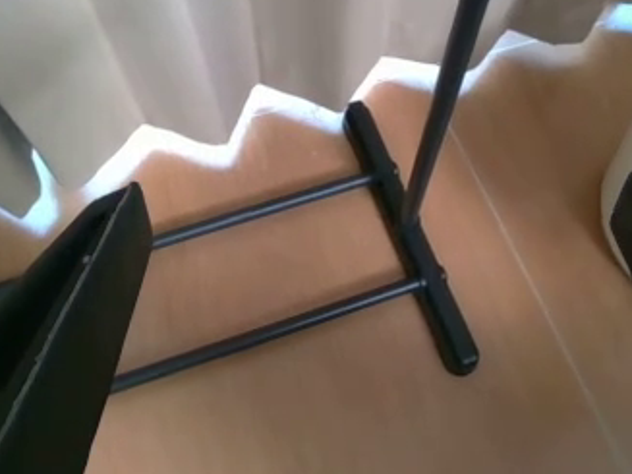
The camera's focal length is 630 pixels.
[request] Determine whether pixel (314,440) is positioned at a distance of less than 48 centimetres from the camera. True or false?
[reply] False.
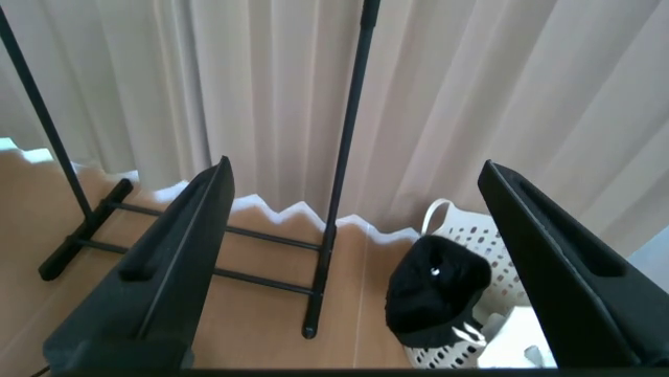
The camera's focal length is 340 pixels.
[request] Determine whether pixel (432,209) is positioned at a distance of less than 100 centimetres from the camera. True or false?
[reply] True.
